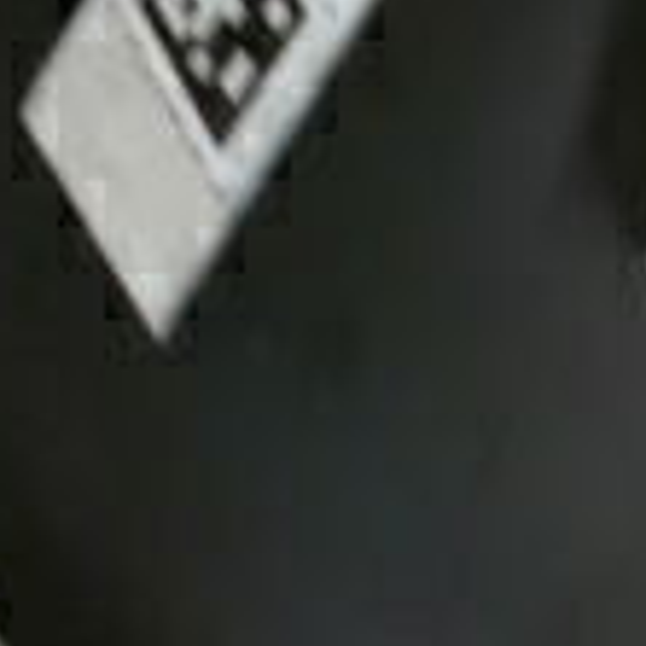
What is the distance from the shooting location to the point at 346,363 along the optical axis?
0.624 ft

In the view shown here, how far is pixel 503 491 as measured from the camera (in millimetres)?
198

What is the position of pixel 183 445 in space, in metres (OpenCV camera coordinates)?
(-0.029, 0.014, 0.192)

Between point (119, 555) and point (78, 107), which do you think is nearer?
point (78, 107)

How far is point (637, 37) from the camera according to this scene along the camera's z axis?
0.179 meters

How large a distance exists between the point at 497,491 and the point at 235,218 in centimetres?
6.5

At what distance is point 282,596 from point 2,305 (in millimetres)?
68

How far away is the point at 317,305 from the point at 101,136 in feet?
0.179

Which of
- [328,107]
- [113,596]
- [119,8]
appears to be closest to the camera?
[119,8]

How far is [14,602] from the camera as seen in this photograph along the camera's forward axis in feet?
0.650

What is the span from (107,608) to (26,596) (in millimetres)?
17

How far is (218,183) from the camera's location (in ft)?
0.495

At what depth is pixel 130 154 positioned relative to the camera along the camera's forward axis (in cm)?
14.9

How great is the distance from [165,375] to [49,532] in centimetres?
3.2

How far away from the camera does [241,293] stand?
0.186 meters

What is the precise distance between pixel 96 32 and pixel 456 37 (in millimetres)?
70

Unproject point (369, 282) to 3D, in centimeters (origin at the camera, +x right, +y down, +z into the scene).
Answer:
(0.9, -0.5, 18.7)

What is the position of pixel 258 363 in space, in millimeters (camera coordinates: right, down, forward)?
(-13, 5, 189)

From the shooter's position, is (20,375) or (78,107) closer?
(78,107)

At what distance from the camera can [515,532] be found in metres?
0.200

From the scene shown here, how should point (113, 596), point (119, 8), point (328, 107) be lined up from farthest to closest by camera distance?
point (113, 596) > point (328, 107) > point (119, 8)

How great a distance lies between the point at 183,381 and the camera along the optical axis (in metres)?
0.189
